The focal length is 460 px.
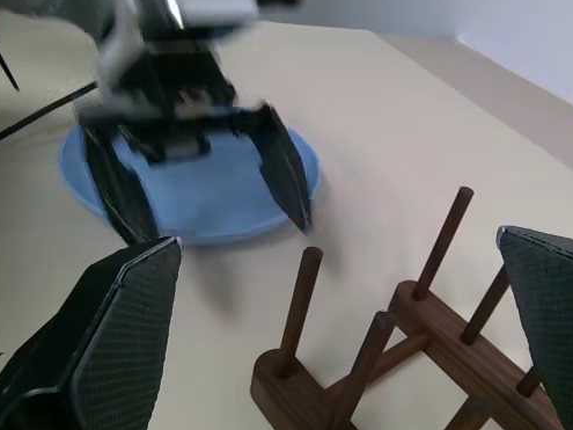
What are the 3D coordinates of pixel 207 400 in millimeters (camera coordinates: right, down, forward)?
(-37, 87, 216)

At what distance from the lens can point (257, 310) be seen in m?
0.261

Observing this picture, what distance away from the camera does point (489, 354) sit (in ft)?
0.801

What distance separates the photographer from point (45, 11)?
0.275 m

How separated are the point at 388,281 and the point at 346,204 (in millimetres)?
83

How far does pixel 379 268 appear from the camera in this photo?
1.018 feet

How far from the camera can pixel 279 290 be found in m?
0.277

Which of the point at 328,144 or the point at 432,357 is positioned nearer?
the point at 432,357

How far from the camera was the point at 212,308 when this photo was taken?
0.841 feet

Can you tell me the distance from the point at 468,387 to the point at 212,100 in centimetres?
20.2

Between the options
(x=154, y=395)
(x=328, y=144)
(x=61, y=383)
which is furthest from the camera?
(x=328, y=144)

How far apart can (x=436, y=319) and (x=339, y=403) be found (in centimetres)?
10.0

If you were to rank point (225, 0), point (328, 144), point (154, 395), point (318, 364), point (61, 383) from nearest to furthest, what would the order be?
point (61, 383)
point (154, 395)
point (225, 0)
point (318, 364)
point (328, 144)

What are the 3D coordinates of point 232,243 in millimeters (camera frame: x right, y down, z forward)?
(-35, 19, 301)

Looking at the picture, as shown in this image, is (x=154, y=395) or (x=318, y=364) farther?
(x=318, y=364)

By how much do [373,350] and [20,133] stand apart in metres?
0.329

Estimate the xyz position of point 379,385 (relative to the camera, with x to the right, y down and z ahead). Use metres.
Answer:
(0.049, 0.089, 0.237)

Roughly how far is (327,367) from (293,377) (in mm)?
30

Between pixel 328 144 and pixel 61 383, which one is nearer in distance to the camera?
pixel 61 383

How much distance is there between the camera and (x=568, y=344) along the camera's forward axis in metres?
0.076

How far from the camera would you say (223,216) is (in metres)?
0.311

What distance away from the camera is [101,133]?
223mm
